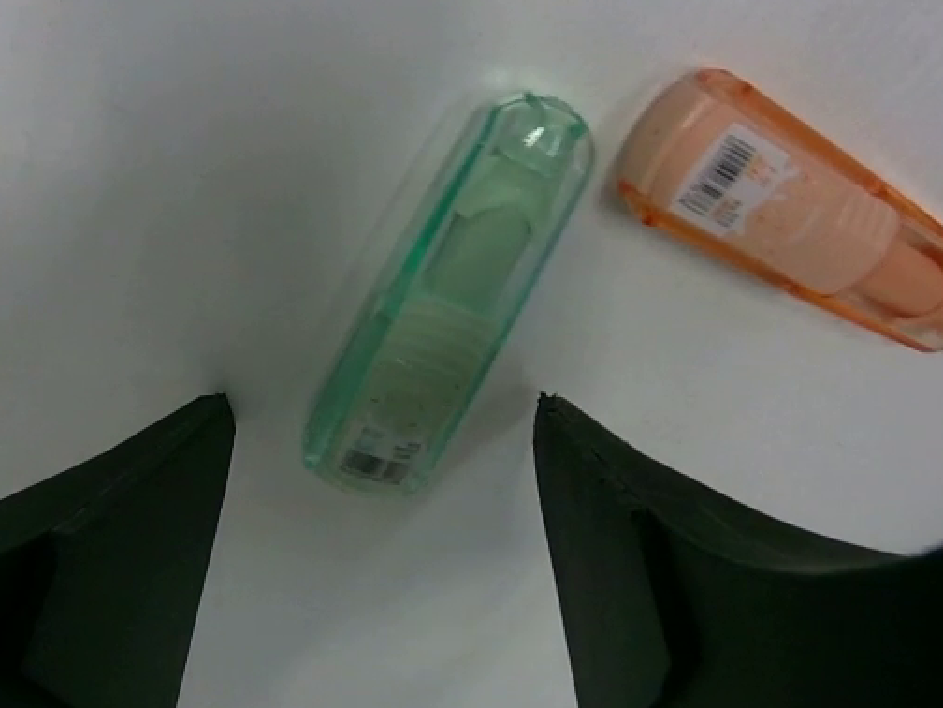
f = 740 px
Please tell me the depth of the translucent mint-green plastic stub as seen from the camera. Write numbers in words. thirteen centimetres
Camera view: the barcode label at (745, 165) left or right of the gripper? right
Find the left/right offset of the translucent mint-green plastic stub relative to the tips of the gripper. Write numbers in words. right: one centimetre
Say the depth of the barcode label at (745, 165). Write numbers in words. twelve centimetres
